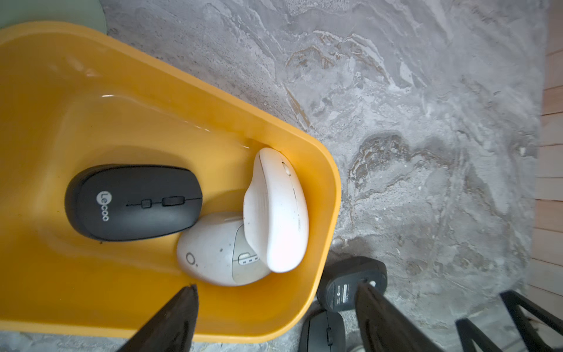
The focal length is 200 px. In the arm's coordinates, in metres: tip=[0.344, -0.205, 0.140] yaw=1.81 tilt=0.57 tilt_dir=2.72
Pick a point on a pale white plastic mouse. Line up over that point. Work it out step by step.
Pale white plastic mouse: at (276, 216)
Spot straight below the gripper: (241, 239)
Error right in the picture ≈ 0.025 m
Error up in the picture ≈ 0.020 m
Picture right, in the arm's axes = (cos(yaw), sin(yaw)) = (cos(1.81), sin(1.81)) = (-0.237, 0.972)
Picture up, in the arm's axes = (-sin(yaw), cos(yaw)) = (-0.972, -0.237)
Move = error right × picture right + error up × picture up = 0.025 × (-0.237, 0.972) + 0.020 × (-0.972, -0.237) = (-0.025, 0.020) m
New position = tip + move = (0.344, -0.205) + (-0.025, 0.020) = (0.319, -0.185) m
Length of the move = √((-0.025)² + 0.020²) = 0.032 m
Lined up to begin with (within 0.02 m)? 0.032 ≥ 0.02, so no
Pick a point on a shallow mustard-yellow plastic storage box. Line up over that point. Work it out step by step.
Shallow mustard-yellow plastic storage box: at (96, 104)
Spot straight below the gripper: (241, 239)
Error right in the picture ≈ -0.113 m
Error up in the picture ≈ 0.108 m
Picture right, in the arm's axes = (cos(yaw), sin(yaw)) = (cos(1.81), sin(1.81)) = (-0.237, 0.972)
Picture up, in the arm's axes = (-sin(yaw), cos(yaw)) = (-0.972, -0.237)
Move = error right × picture right + error up × picture up = -0.113 × (-0.237, 0.972) + 0.108 × (-0.972, -0.237) = (-0.078, -0.135) m
New position = tip + move = (0.344, -0.205) + (-0.078, -0.135) = (0.266, -0.340) m
Length of the move = √((-0.078)² + (-0.135)²) = 0.156 m
Lined up to begin with (within 0.02 m)? 0.156 ≥ 0.02, so no
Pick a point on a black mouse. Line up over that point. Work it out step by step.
Black mouse: at (124, 202)
Spot straight below the gripper: (241, 239)
Error right in the picture ≈ -0.087 m
Error up in the picture ≈ 0.033 m
Picture right, in the arm's axes = (cos(yaw), sin(yaw)) = (cos(1.81), sin(1.81)) = (-0.237, 0.972)
Picture up, in the arm's axes = (-sin(yaw), cos(yaw)) = (-0.972, -0.237)
Move = error right × picture right + error up × picture up = -0.087 × (-0.237, 0.972) + 0.033 × (-0.972, -0.237) = (-0.011, -0.092) m
New position = tip + move = (0.344, -0.205) + (-0.011, -0.092) = (0.333, -0.297) m
Length of the move = √((-0.011)² + (-0.092)²) = 0.093 m
Lined up to begin with (within 0.02 m)? 0.093 ≥ 0.02, so no
